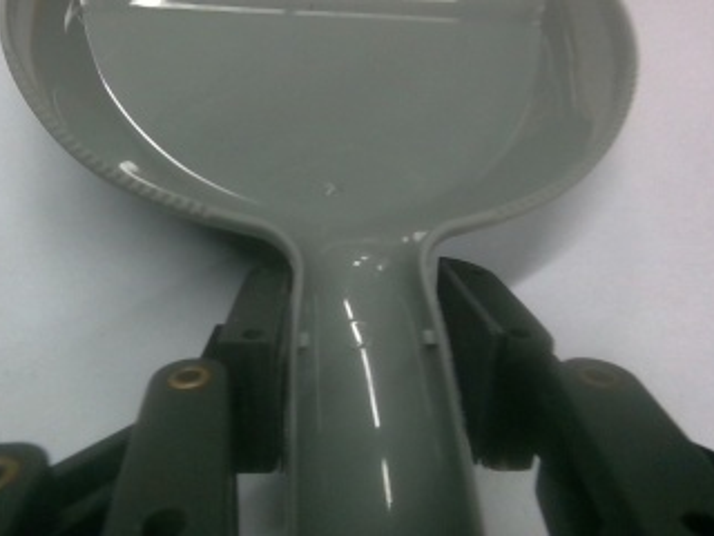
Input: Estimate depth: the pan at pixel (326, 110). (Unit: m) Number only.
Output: 0.150
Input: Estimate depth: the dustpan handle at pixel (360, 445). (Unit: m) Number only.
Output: 0.076
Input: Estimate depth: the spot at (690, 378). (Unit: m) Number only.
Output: 0.132
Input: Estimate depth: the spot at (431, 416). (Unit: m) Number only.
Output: 0.078
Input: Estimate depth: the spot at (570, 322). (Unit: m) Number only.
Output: 0.135
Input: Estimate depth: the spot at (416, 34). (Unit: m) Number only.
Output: 0.174
